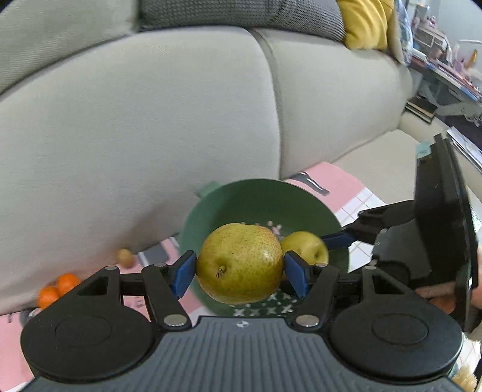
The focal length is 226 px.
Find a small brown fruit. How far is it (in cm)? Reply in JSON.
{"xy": [125, 256], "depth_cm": 28.1}
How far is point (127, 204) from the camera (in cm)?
27.6
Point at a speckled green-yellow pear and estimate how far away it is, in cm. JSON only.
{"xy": [240, 265], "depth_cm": 12.1}
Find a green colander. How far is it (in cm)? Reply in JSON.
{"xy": [262, 205], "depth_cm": 31.9}
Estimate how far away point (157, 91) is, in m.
0.259
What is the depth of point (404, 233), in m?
0.131
